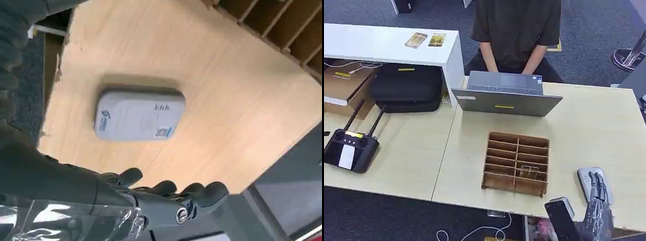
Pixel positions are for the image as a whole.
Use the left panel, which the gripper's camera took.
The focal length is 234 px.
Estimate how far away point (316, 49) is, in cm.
22.1
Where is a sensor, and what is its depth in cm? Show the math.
Pixel: (139, 114)
Edges: (95, 111), (181, 115)
Apparent size = sqrt((181 - 95)^2 + (115 - 111)^2) = 86 px
Physical size ≈ 12.6 cm
Depth = focal length * physical size / apparent size = 234 * 12.6 / 86 = 34.3 cm
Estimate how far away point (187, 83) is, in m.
0.35
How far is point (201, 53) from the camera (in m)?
0.33
